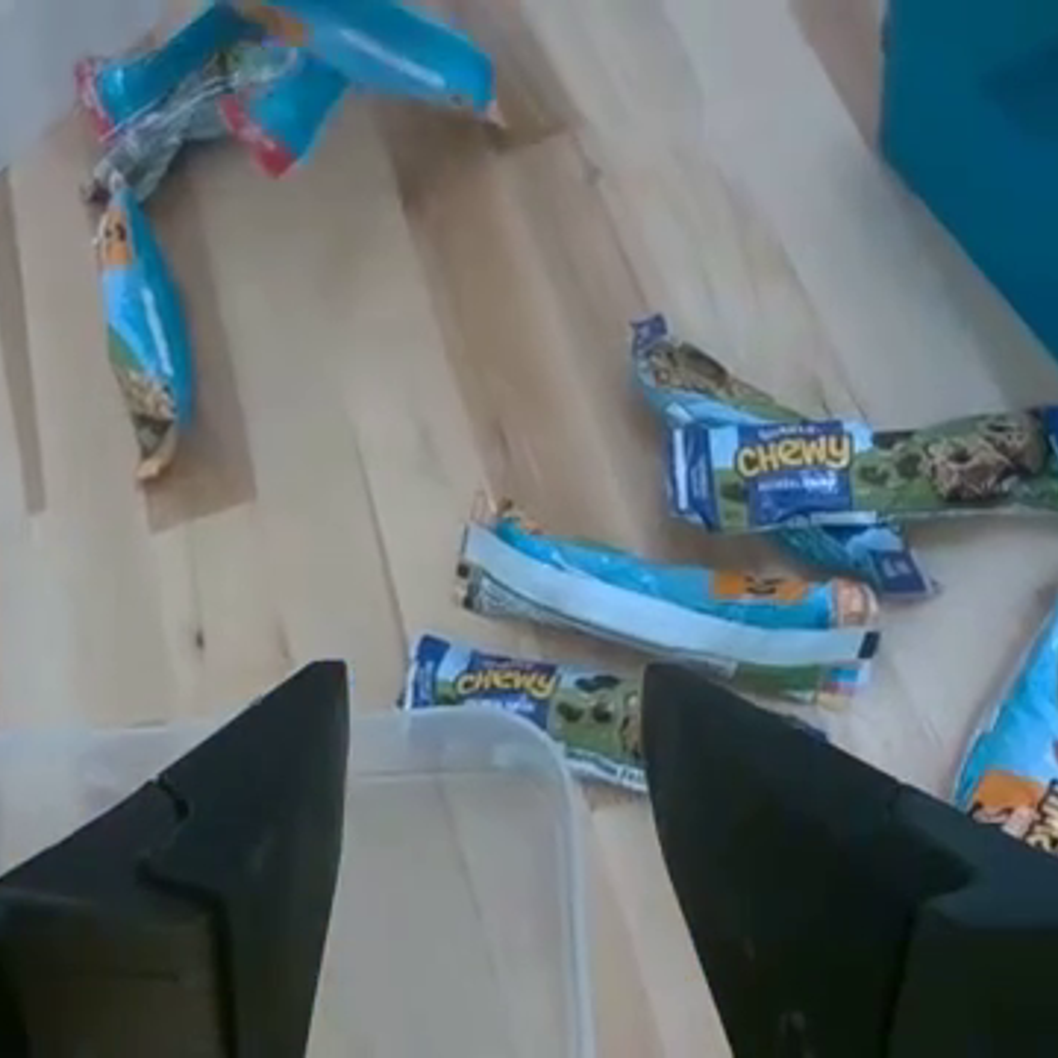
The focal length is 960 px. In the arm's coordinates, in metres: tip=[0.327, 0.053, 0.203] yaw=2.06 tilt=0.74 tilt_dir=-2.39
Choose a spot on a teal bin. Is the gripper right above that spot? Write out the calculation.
Teal bin: pixel (1021, 74)
Going straight down, the gripper lands at: (597, 820)
Gap right in the picture: about 0.175 m
Gap up in the picture: about 0.263 m
Picture right, in the arm's axes = (cos(yaw), sin(yaw)) = (cos(2.06), sin(2.06)) = (-0.470, 0.883)
Picture up, in the arm's axes = (-sin(yaw), cos(yaw)) = (-0.883, -0.470)
Move = gap right * picture right + gap up * picture up = 0.175 * (-0.470, 0.883) + 0.263 * (-0.883, -0.470) = (-0.314, 0.031) m
Target = tip + move = (0.327, 0.053) + (-0.314, 0.031) = (0.013, 0.084) m
Length of the move = sqrt((-0.314)^2 + 0.031^2) = 0.316 m
Lined up (within 0.02 m)? 0.316 >= 0.02, so no
